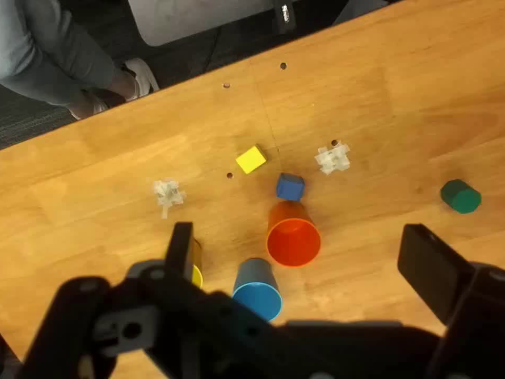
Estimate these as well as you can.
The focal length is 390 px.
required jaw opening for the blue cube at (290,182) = 0.038 metres
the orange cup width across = 0.077 metres
